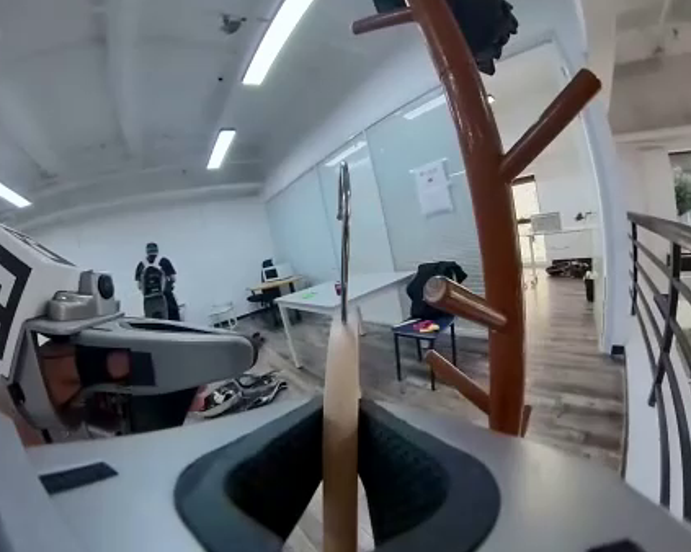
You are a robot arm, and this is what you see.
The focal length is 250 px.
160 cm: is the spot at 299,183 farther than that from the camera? yes
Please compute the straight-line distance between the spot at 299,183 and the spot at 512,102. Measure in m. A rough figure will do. I'd say 3.86 m.
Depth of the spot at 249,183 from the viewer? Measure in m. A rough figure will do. About 4.76 m from the camera.
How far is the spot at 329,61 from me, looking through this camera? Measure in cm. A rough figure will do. The depth is 254 cm.
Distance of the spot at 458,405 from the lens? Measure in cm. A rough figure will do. Close to 139 cm.
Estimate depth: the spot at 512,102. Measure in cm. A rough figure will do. About 314 cm from the camera.
